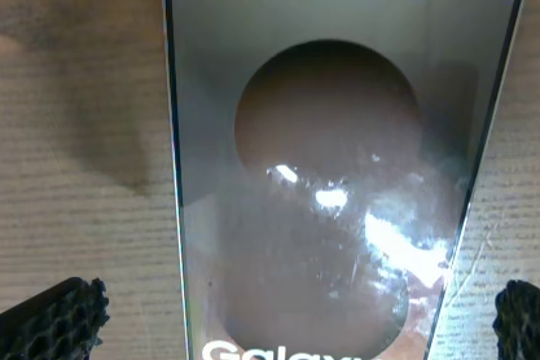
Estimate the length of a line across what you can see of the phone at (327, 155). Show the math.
Physical span ≈ 7.6 cm
Edge pixels: (175, 155), (481, 155)
Apparent span = 481 - 175 = 306 px
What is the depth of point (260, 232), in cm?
11.4
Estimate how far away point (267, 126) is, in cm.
10.2
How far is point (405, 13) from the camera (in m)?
0.090
